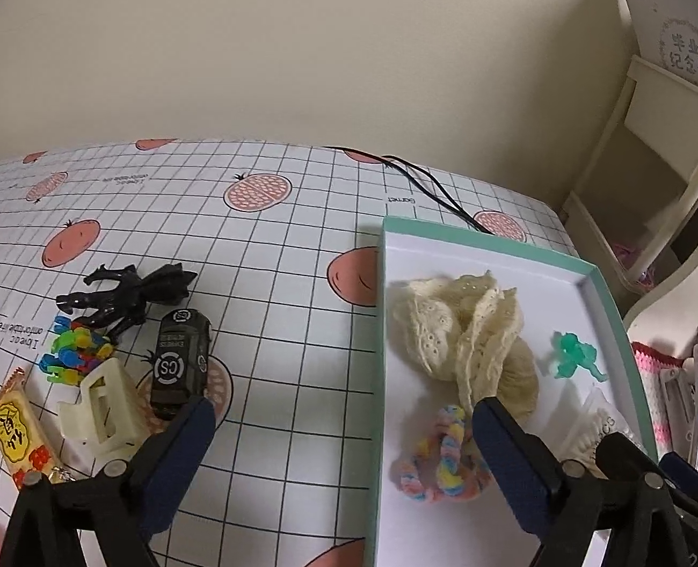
Q1. Which would the camera see as farther away: pixel <209, 541> or pixel <169, 329>?
A1. pixel <169, 329>

Q2. Check if pixel <493, 202> is closer to camera than the toy car at <180, 363>. (Y/N)
A2. N

Q3. Does the scrunchie at <443, 441> lie beyond 7 cm of the camera? (Y/N)
A3. Y

Q4. I'd like the distance from the camera to pixel <136, 276>. Measure in cm.
A4. 18.7 cm

Q5. How far back from the lens is pixel <143, 382> (cm)?
A5. 17.0 cm

Q6. Let me know the depth of pixel <354, 422>. Measure in cm.
A6. 17.8 cm

